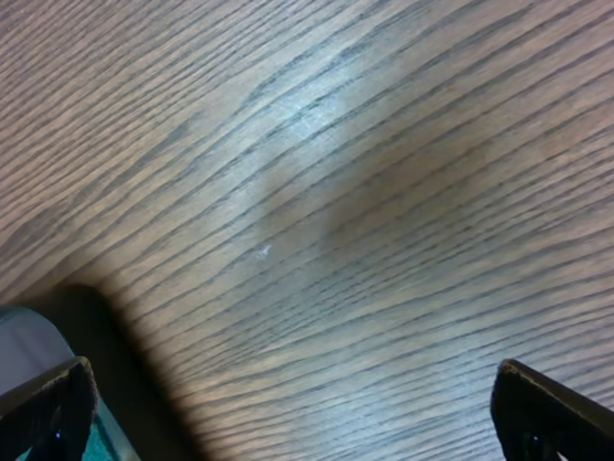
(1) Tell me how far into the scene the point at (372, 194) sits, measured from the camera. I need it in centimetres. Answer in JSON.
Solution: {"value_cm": 18.9}
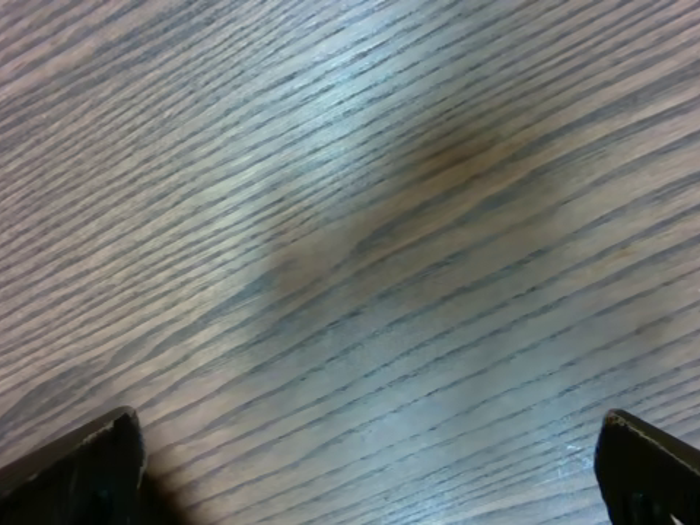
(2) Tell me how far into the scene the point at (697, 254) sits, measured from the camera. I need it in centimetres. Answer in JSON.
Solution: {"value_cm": 14.6}
